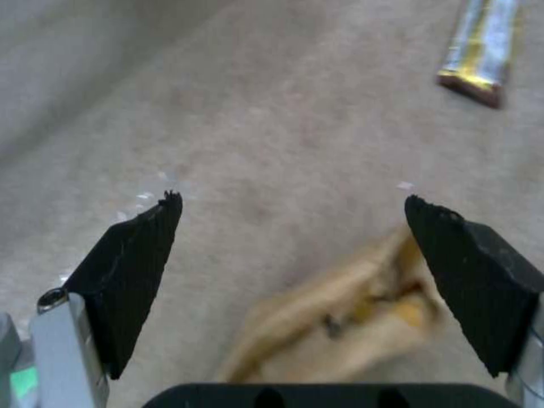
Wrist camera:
The off-centre paper bag at [340, 322] or the spot at [415, 109]: which one is farther away from the camera?
Answer:
Looks like the spot at [415, 109].
Depth of the spot at [372, 16] from the viewer?
Answer:
Around 15.9 in.
Which lies at a shorter distance from the camera: the spot at [190, 217] or the spot at [216, 52]?
Answer:
the spot at [190, 217]
Checking: how far is the spot at [248, 254] from my camera right now?
Answer:
Maybe 10.4 in.
Give me the direct distance from the spot at [190, 217] to the spot at [216, 52].
Answer:
I'd say 7.7 in.
